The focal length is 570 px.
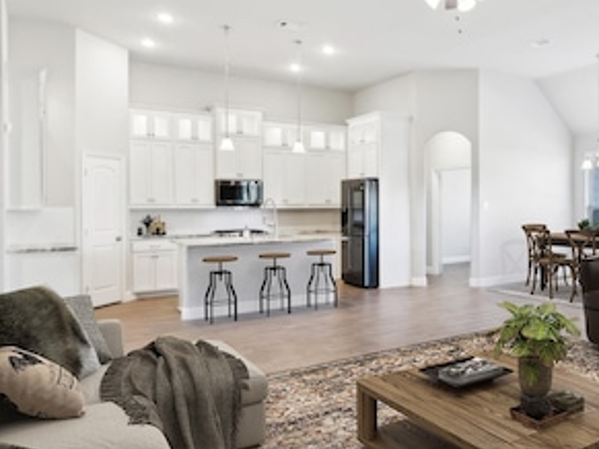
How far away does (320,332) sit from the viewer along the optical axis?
5.66 meters

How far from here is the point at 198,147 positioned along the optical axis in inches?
353

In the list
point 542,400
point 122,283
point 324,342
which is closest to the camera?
point 542,400

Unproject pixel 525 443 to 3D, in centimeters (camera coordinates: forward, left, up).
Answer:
(201, -85, -83)

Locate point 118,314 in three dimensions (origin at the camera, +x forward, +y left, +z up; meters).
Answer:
(7.32, 1.96, -1.02)

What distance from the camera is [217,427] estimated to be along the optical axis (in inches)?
112

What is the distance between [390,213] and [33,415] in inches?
258

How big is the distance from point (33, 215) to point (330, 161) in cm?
436

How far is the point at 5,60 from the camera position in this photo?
6.53 meters

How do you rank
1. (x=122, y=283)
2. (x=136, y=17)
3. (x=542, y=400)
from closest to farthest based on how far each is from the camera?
(x=542, y=400) → (x=136, y=17) → (x=122, y=283)

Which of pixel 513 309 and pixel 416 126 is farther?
pixel 416 126

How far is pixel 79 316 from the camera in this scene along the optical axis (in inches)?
136

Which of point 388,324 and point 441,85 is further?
point 441,85

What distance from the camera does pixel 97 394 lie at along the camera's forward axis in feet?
9.36

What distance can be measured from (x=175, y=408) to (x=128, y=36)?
579 centimetres

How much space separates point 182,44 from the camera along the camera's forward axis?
774 cm

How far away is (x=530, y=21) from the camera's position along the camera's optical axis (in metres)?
5.84

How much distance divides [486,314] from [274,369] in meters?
2.74

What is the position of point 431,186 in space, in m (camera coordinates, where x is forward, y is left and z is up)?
(10.36, -2.51, 0.72)

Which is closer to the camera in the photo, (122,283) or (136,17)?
(136,17)

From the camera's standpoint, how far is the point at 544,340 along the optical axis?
2.18 m

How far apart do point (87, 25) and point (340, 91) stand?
429 cm

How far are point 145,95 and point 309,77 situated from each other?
2.40 meters
